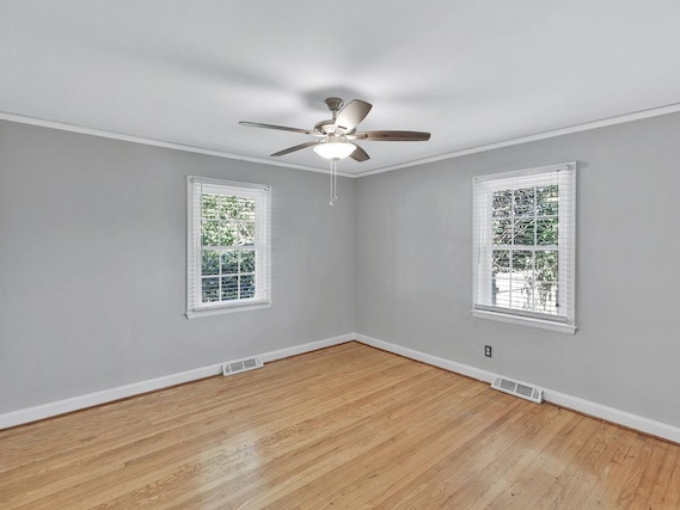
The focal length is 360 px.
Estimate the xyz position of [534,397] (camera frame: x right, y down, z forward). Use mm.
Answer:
(1836, 1339, 3372)

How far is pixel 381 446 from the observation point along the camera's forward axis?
8.78 ft

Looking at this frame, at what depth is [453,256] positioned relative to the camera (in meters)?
4.16

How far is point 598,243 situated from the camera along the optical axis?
3036 mm

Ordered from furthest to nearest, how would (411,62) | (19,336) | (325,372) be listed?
(325,372)
(19,336)
(411,62)

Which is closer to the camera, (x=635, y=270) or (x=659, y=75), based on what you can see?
(x=659, y=75)

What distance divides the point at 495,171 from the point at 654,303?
1790 mm

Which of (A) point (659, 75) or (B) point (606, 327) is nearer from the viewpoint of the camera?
(A) point (659, 75)

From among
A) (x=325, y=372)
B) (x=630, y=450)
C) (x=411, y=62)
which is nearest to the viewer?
(x=411, y=62)

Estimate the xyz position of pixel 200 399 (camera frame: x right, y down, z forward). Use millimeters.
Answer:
(-1334, 1383, 3516)

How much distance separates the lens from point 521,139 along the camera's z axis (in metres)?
3.49

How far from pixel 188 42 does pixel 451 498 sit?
115 inches

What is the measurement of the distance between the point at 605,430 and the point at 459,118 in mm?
2773

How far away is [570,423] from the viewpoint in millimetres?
2967

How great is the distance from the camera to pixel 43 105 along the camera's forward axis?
2.79m

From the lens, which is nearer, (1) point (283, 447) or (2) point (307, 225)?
(1) point (283, 447)

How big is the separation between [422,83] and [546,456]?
8.83 feet

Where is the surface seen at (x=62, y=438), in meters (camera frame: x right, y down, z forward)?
(-2.11, 1.40, 2.83)

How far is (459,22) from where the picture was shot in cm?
168

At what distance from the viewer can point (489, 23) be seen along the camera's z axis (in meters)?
1.68

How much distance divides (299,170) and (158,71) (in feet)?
8.79

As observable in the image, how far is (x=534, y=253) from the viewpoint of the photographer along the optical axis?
3494mm

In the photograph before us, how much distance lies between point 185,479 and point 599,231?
11.9 ft
